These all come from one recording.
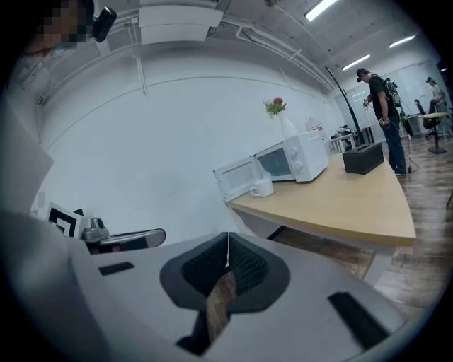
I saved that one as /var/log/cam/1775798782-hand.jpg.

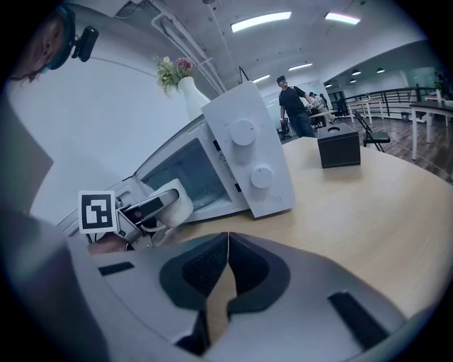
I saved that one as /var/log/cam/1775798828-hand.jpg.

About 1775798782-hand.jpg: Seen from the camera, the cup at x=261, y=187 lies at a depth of fifty-eight centimetres.
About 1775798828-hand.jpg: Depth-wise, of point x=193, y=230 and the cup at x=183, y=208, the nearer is the cup at x=183, y=208.
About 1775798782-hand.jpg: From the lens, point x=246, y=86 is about one hundred twenty-two centimetres away.
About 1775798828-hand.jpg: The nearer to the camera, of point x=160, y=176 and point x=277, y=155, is point x=277, y=155.
